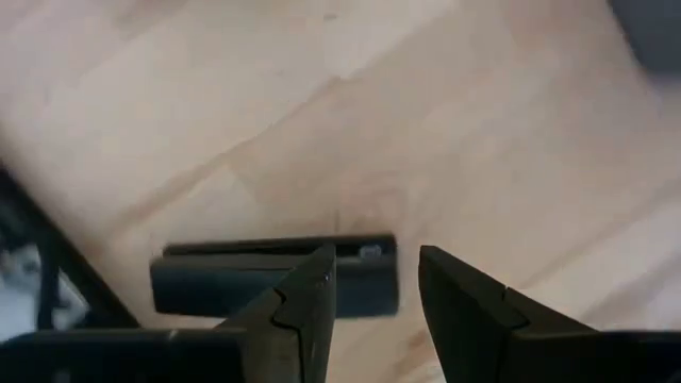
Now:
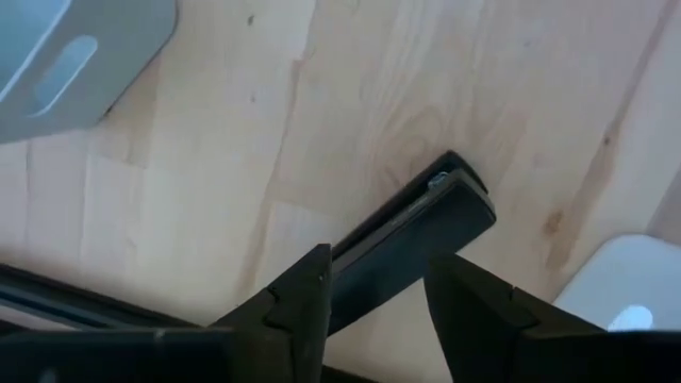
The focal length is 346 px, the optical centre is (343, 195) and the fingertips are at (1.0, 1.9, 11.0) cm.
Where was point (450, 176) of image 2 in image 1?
[384, 254]
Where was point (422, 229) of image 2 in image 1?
[347, 284]
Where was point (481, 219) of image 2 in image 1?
[391, 304]
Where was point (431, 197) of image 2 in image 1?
[364, 262]
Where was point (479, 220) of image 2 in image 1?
[389, 304]
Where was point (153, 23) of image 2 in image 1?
out of view
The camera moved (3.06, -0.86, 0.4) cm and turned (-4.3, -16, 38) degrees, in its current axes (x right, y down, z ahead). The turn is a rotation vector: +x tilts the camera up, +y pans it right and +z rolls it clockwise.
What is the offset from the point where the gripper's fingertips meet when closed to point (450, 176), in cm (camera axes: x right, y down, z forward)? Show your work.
In image 1: (384, 254)
Lens distortion: small
Without the rotation = (384, 254) rotated by (4.3, 16, -38) degrees = (503, 160)
Parallax in x = 503 - 450 = 53 px
Pixels from centre = 503 - 343 = 160 px
Depth = (focal length · move right - pixels from centre · move ahead) / parallax = (346 · 3.06 - 160 · 0.4) / 53 = (1058.76 - 64) / 53 = 994.76 / 53 = 18.8 cm
Right of the camera = (x - centre x) · depth / focal length = (450 - 343) · 18.8 / 346 = 5.8 cm
Down from the camera = (y - centre y) · depth / focal length = (176 - 195) · 18.8 / 346 = -1.0 cm
From the fingertips = (right, down, depth) - fingertips = (5.8, -1.0, 18.8) - (1.0, 1.9, 11.0) = (4.8, -2.9, 7.8) cm
Would the fingertips close on that exact spot? no
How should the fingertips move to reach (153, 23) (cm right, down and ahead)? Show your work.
In image 1: out of view, so can't triangulate
Estimated depth ≈ 19.4 cm
Right of the camera ≈ -10.8 cm
Down from the camera ≈ -9.8 cm
From the fingertips = (right, down, depth) - fingertips = (-10.8, -9.8, 19.4) - (1.0, 1.9, 11.0) = (-11.8, -11.7, 8.4) cm
Would the fingertips close on that exact spot? no
